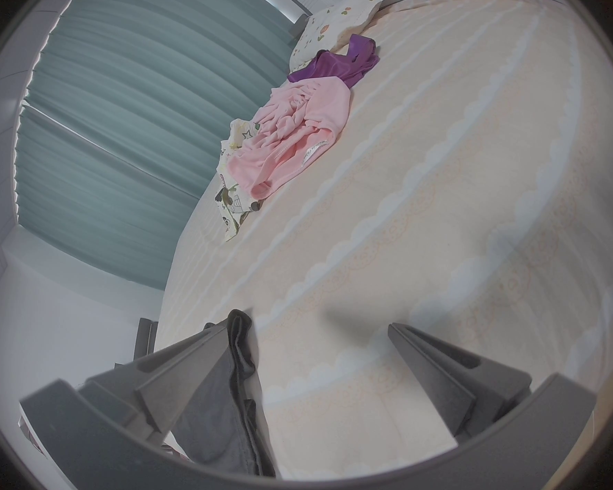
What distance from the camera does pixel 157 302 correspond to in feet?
6.401

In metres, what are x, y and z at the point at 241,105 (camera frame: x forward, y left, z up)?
(1.159, 0.523, 1.121)

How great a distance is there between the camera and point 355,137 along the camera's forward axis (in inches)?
7.28

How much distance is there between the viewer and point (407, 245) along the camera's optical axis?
0.107 meters

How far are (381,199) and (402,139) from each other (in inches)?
2.59

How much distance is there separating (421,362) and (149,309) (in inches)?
112.68

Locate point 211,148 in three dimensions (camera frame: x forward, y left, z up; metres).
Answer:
(1.302, 0.810, 0.827)

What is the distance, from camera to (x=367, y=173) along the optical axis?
0.506 feet

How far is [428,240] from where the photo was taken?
0.323 feet

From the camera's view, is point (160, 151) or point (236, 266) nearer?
point (236, 266)

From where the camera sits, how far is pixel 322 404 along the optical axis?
0.102 meters

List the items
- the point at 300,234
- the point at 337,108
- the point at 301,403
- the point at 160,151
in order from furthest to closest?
the point at 160,151
the point at 337,108
the point at 300,234
the point at 301,403

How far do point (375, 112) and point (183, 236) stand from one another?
4.370 feet

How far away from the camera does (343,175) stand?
0.177 meters

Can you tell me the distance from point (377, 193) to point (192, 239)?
82.2 centimetres

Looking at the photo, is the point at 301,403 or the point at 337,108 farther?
the point at 337,108

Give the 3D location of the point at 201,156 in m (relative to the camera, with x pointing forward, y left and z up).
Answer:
(1.312, 0.911, 0.765)

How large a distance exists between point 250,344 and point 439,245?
0.198m

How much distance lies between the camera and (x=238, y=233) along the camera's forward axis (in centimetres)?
32.2

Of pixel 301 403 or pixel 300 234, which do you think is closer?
pixel 301 403

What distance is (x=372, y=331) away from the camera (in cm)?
10.3

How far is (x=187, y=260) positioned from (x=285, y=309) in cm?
65.8

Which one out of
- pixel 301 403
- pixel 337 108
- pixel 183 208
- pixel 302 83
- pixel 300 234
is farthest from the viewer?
pixel 183 208
